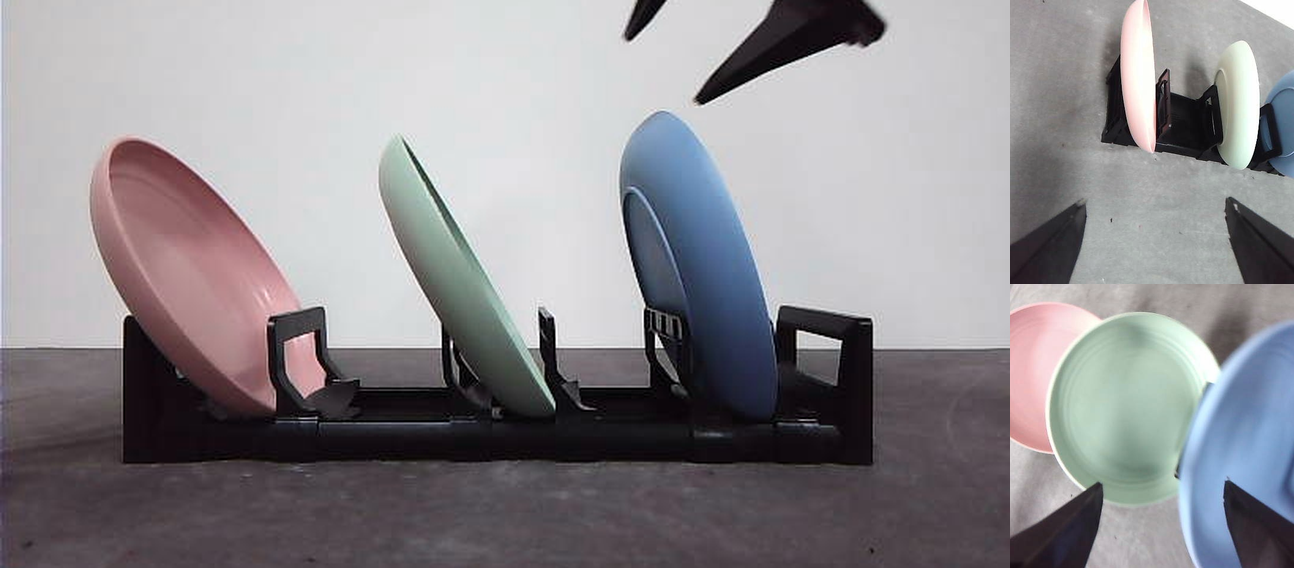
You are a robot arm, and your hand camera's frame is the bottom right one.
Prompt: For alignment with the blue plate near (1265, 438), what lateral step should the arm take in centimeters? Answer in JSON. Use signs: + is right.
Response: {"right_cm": 8.4}

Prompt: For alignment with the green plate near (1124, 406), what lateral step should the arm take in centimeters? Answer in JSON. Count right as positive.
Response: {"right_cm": -4.1}

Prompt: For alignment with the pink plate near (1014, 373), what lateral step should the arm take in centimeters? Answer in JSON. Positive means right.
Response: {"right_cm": -19.9}

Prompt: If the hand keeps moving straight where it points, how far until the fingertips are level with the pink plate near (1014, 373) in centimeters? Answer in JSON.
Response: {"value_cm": 26.1}

